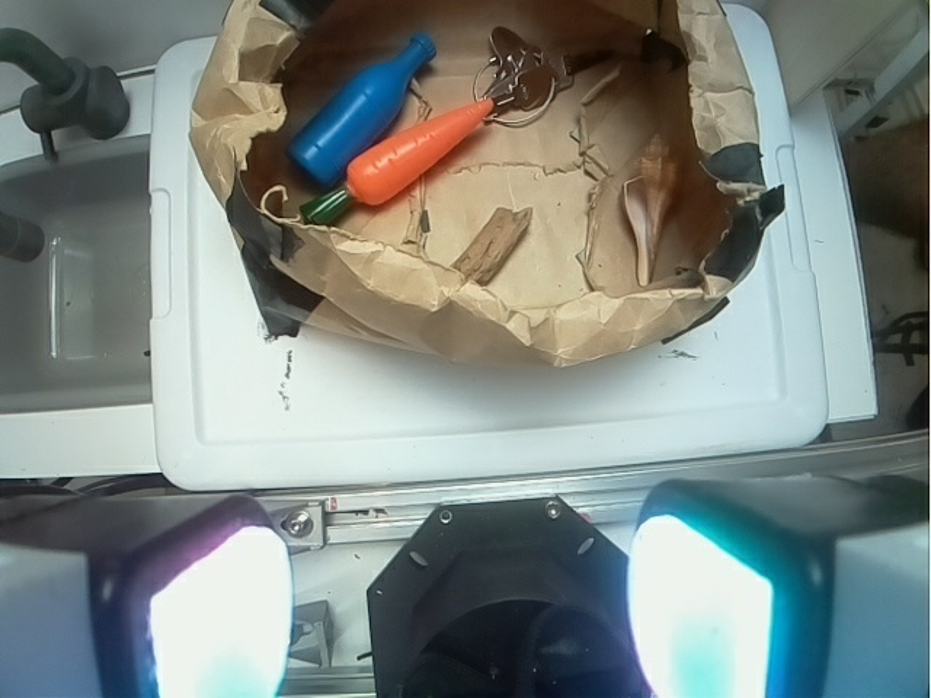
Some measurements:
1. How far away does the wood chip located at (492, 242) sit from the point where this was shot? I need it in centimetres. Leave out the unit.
29.7
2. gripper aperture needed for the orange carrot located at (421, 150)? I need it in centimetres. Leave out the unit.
2.7
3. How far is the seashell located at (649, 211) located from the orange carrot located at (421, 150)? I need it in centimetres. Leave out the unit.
14.1
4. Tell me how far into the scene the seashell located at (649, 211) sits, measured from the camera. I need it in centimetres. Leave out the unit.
28.5
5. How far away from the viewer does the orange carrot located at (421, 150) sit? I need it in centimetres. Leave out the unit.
27.6
